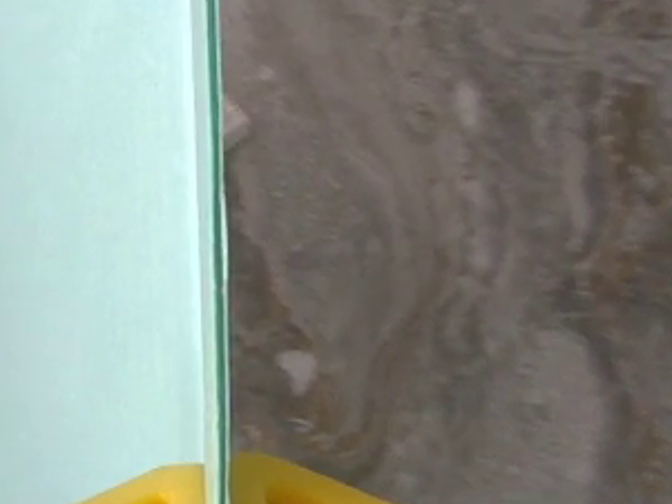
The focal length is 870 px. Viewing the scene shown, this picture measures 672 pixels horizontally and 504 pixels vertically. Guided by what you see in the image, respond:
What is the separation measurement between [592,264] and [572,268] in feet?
0.034

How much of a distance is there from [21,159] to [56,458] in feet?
0.194

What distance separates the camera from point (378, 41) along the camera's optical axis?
51.5 centimetres

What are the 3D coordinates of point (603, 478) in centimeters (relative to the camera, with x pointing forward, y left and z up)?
(40.1, -11.2, -9.6)

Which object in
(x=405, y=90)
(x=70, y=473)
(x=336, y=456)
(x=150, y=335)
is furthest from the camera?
(x=405, y=90)

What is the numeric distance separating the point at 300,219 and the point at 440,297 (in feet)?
0.265

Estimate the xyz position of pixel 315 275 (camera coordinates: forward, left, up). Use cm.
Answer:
(44.3, 1.1, -1.1)

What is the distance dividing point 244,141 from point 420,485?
0.201 meters

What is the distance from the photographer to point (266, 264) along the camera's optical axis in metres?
0.445

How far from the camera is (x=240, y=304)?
1.424ft

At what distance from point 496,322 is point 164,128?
1.085 feet

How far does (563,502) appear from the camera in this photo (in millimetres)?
396

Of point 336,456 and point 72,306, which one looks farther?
point 336,456

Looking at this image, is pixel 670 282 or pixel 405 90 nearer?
pixel 670 282

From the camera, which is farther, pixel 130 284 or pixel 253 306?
pixel 253 306

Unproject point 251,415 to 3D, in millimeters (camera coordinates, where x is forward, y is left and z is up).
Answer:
(407, 40, -75)

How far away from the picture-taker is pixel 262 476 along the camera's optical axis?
0.089m

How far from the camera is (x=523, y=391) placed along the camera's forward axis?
1.373 feet

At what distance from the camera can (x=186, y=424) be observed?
0.117 meters

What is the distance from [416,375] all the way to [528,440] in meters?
0.055

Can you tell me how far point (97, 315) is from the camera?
0.462ft

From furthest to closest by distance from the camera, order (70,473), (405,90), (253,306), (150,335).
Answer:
1. (405,90)
2. (253,306)
3. (70,473)
4. (150,335)

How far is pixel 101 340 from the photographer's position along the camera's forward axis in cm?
13.9
